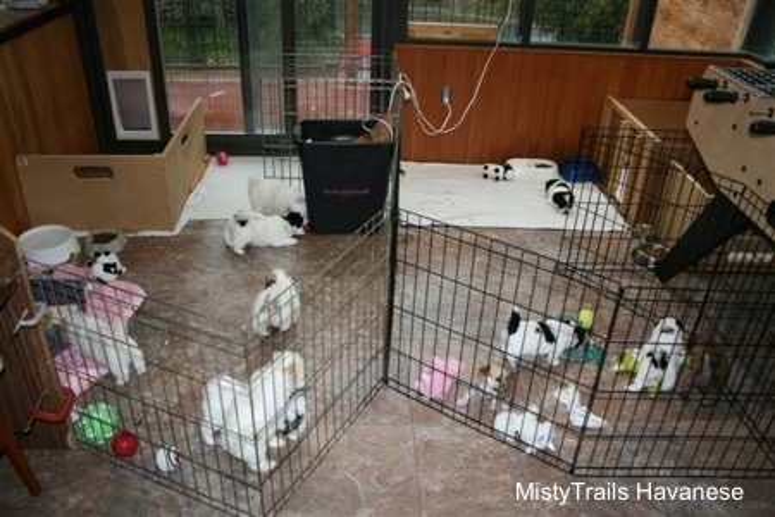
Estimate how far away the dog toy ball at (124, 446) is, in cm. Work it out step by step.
Edge pixels: (110, 444), (139, 444)
Physical size ~ 8.6 cm
Size in pixels = 139 - 110 = 29 px
Focal length ~ 650 px
Distance from the camera = focal length * physical size / size in pixels = 650 * 8.6 / 29 = 192.8 cm
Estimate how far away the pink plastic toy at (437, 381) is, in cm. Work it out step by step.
Edge pixels: (449, 356), (430, 398)
Physical size ~ 15.7 cm
Size in pixels = sqrt((449 - 430)**2 + (398 - 356)**2) = 46 px
Distance from the camera = focal length * physical size / size in pixels = 650 * 15.7 / 46 = 221.8 cm
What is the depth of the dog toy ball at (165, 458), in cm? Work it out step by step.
Edge pixels: (167, 446), (167, 473)
Physical size ~ 7.6 cm
Size in pixels = 473 - 446 = 27 px
Distance from the camera = focal length * physical size / size in pixels = 650 * 7.6 / 27 = 183.0 cm
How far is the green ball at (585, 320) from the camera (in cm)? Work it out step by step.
Edge pixels: (586, 307), (586, 330)
Physical size ~ 8.7 cm
Size in pixels = 330 - 307 = 23 px
Distance from the camera = focal length * physical size / size in pixels = 650 * 8.7 / 23 = 245.9 cm
